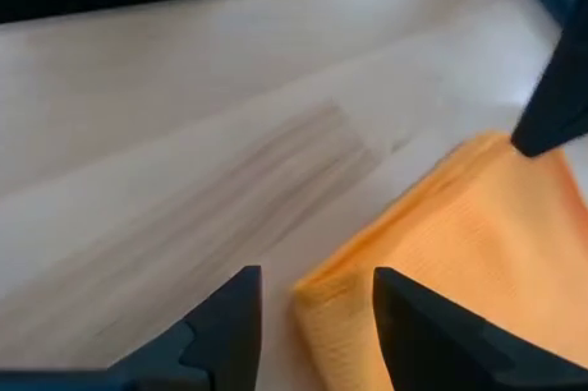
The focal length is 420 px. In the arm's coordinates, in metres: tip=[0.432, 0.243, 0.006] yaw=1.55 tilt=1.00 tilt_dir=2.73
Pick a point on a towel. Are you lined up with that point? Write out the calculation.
Towel: at (488, 234)
Spot straight below the gripper: (284, 308)
Gap right in the image ≈ 0.102 m
Gap up in the image ≈ 0.049 m
Image right, in the arm's axes = (cos(yaw), sin(yaw)) = (cos(1.55), sin(1.55)) = (0.021, 1.000)
Image up, in the arm's axes = (-sin(yaw), cos(yaw)) = (-1.000, 0.021)
Move = gap right × image right + gap up × image up = 0.102 × (0.021, 1.000) + 0.049 × (-1.000, 0.021) = (-0.047, 0.103) m
New position = tip + move = (0.432, 0.243) + (-0.047, 0.103) = (0.385, 0.346) m
Distance to move = √((-0.047)² + 0.103²) = 0.113 m
Lined up (within 0.02 m)? 0.113 ≥ 0.02, so no
